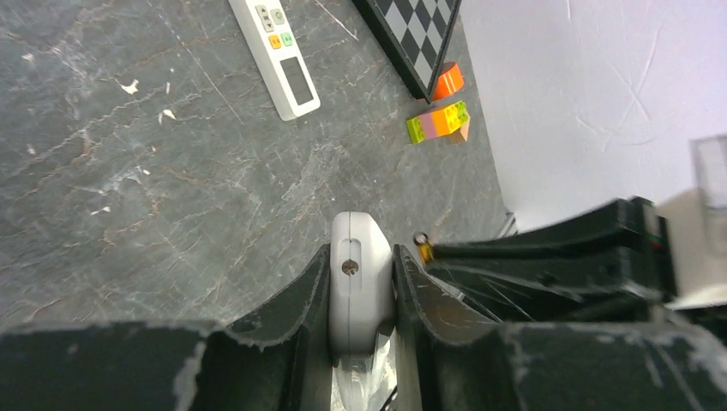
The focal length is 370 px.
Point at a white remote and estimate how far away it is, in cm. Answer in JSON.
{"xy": [261, 17], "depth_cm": 28.1}
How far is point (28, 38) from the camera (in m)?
0.188
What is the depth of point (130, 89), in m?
0.223
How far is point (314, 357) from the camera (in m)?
0.076
